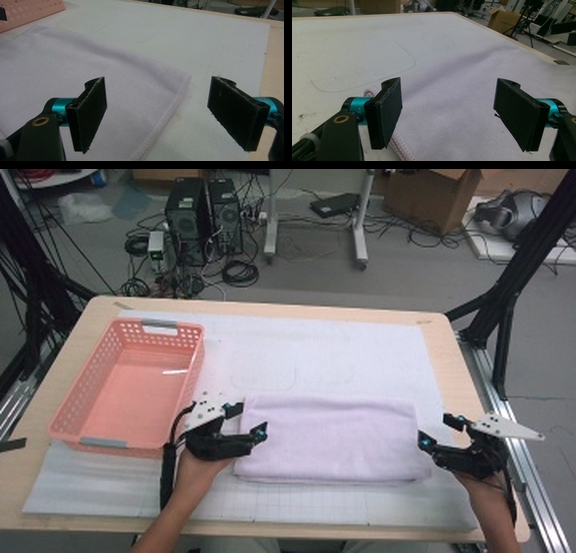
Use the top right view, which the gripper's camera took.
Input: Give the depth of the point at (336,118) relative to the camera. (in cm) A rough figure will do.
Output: 6 cm.
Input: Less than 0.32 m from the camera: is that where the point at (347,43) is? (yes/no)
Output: Yes.
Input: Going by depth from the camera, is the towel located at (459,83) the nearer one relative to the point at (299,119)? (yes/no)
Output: No.
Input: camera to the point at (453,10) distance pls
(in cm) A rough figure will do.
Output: 295 cm.
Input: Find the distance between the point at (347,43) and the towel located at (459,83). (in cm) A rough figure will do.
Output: 21 cm.
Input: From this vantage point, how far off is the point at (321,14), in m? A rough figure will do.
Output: 1.69 m.
